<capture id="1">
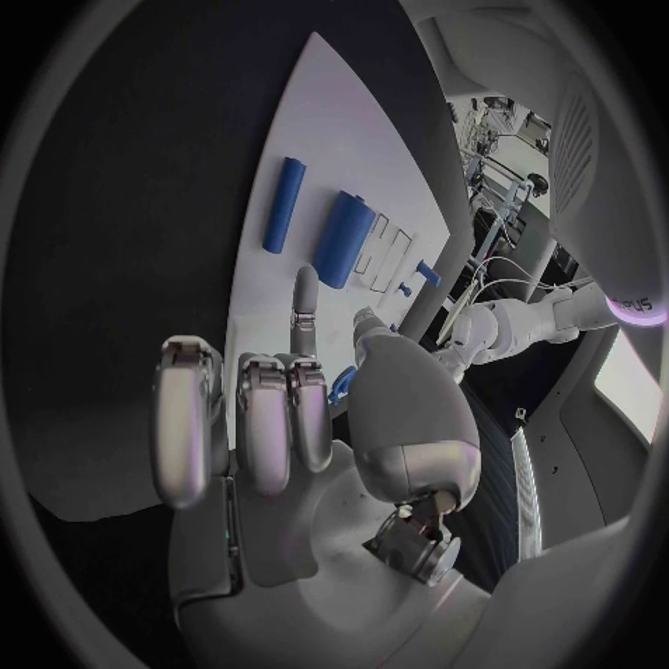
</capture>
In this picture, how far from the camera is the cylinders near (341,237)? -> About 5.5 inches.
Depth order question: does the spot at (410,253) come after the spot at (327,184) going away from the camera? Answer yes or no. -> Yes.
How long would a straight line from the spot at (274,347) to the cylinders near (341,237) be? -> About 4.2 inches.
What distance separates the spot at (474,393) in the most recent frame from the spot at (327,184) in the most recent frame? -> About 127.2 inches.
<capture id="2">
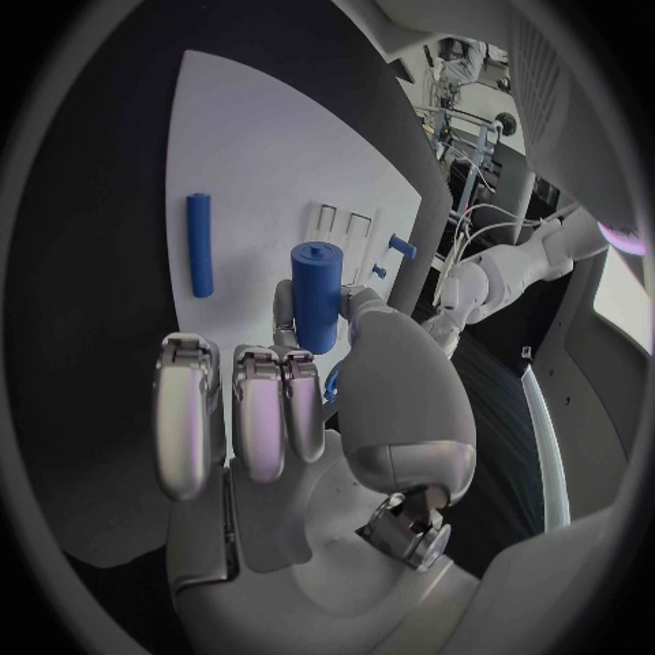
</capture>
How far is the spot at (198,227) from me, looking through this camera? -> About 3.3 inches.
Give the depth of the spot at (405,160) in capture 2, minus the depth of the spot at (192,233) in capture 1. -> 5.4 inches.
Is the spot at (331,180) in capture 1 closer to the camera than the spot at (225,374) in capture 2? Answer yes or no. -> Yes.
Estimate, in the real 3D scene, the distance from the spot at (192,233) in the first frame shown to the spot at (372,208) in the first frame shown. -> About 6.3 inches.
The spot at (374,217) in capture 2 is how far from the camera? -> About 8.7 inches.
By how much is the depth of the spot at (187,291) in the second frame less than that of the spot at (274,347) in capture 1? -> 3.1 inches.
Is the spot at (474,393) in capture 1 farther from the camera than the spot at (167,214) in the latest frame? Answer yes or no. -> Yes.
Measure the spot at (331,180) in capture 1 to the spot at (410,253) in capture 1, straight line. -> About 6.8 inches.
